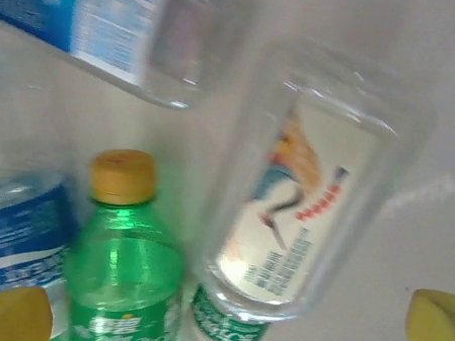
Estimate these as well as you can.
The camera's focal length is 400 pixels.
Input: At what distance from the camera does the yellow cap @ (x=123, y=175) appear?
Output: 0.170 m.
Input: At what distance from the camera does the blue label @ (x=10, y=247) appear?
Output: 0.188 m.
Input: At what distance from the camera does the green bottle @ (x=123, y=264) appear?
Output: 0.177 m.
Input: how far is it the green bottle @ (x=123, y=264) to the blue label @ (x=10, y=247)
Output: 0.058 m.
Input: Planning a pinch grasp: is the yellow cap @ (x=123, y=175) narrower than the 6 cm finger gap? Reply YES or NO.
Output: YES.
